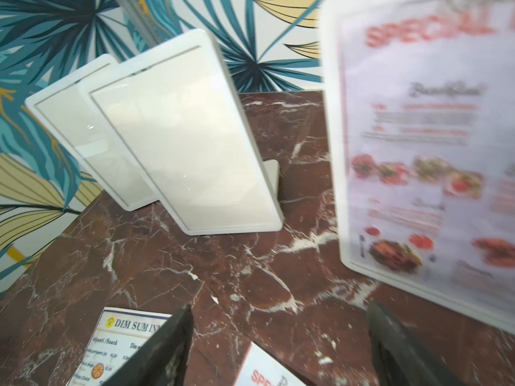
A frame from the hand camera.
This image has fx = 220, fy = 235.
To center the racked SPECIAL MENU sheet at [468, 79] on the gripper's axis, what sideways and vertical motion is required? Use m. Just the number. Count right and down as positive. [+0.080, -0.086]
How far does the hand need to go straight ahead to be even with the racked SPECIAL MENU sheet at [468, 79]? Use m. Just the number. 0.040
